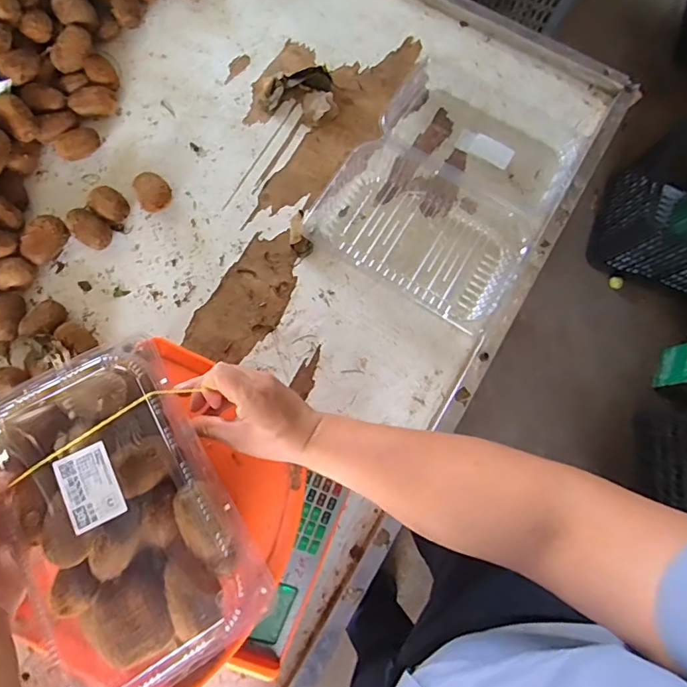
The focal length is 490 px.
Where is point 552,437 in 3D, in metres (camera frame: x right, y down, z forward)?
(0.614, 0.269, 1.598)

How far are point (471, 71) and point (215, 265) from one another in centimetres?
51.5

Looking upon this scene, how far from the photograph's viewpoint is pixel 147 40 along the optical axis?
2.378 feet

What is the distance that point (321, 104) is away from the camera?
0.714m

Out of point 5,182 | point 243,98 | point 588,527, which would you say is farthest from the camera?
point 243,98

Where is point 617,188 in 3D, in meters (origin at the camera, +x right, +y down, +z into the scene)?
(0.863, -0.503, 1.627)

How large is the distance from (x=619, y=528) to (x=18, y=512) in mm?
442

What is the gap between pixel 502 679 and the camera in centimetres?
36.6

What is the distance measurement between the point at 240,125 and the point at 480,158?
361 millimetres

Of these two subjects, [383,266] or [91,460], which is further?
[383,266]

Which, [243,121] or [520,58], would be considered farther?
[520,58]

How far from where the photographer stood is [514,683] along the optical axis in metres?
0.353

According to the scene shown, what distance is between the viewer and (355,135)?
2.384 ft

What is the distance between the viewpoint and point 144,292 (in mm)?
646

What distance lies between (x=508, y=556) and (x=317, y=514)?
0.791 ft

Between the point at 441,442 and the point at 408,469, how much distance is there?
0.035 metres

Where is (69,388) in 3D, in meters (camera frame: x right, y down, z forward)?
(-0.236, 0.038, 0.407)

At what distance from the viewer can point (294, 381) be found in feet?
2.130

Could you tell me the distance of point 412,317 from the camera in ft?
2.234

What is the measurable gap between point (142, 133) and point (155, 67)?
0.123m

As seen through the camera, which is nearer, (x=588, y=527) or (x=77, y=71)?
(x=588, y=527)

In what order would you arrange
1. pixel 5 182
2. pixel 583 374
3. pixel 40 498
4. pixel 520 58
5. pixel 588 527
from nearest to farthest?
pixel 588 527 < pixel 40 498 < pixel 5 182 < pixel 520 58 < pixel 583 374

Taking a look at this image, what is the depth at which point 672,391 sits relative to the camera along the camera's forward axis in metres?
1.670
